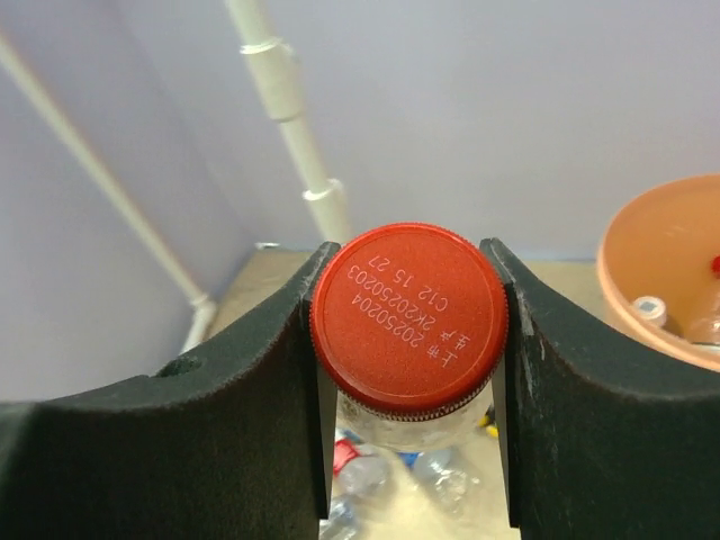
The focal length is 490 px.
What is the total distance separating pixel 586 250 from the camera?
0.615m

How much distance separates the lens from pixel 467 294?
0.333 feet

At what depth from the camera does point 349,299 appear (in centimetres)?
10.4

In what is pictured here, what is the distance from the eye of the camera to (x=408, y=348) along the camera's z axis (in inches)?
3.82

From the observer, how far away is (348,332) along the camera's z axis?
0.329 ft

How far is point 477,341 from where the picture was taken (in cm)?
9.6

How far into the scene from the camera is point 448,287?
0.102m
